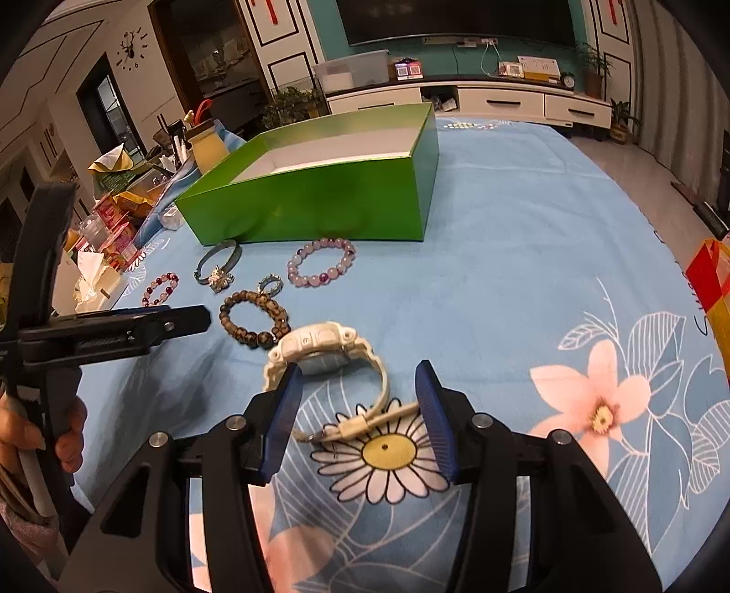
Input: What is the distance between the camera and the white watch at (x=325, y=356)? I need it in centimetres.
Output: 14.0 cm
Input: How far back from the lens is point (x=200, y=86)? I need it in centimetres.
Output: 245.7 cm
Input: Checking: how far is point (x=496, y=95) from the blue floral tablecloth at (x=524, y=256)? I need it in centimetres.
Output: 179.1 cm
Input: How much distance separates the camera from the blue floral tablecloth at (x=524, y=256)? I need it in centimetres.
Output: 18.6 cm
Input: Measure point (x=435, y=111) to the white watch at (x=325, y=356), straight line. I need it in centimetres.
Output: 190.5 cm
